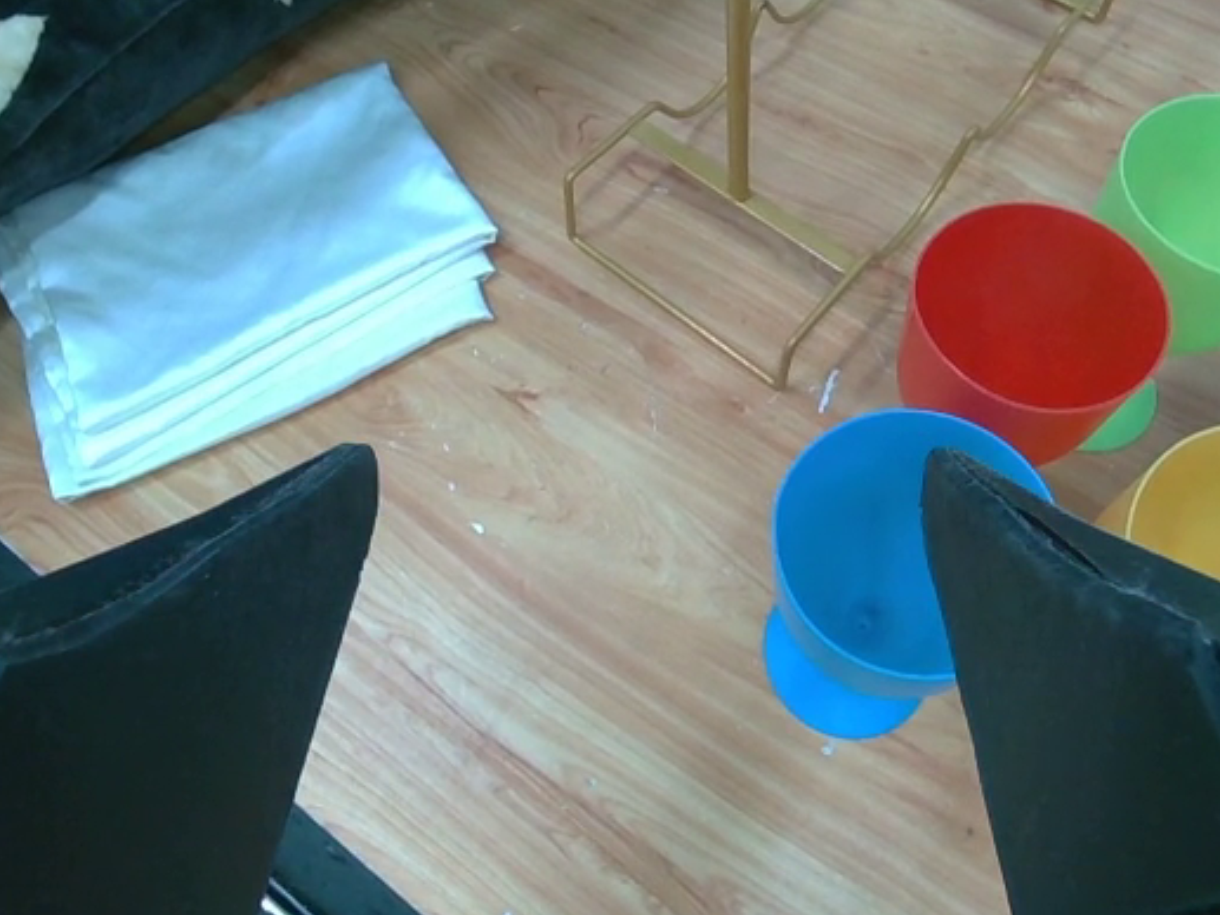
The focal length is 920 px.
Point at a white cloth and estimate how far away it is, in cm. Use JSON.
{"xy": [197, 291], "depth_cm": 49.1}
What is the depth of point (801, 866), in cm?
37.1
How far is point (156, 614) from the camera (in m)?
0.088
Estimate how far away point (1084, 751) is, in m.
0.091
